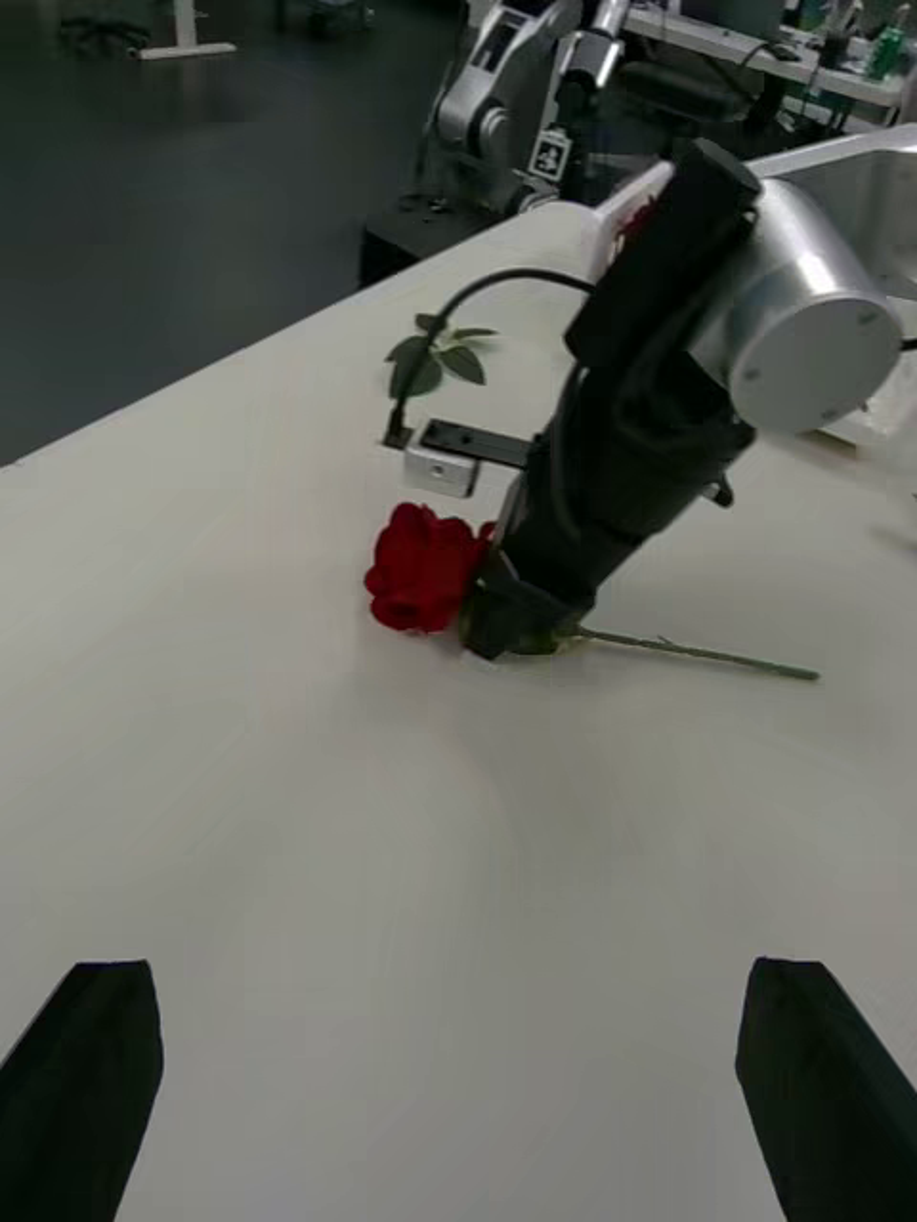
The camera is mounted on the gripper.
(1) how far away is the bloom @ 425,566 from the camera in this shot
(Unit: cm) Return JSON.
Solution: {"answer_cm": 44.3}
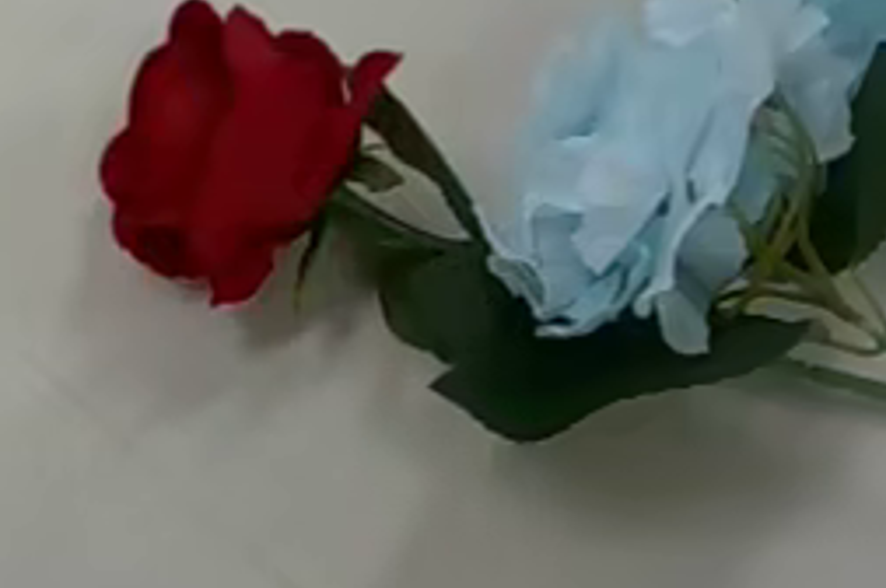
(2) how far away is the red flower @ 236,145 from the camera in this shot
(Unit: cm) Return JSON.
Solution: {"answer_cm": 36.8}
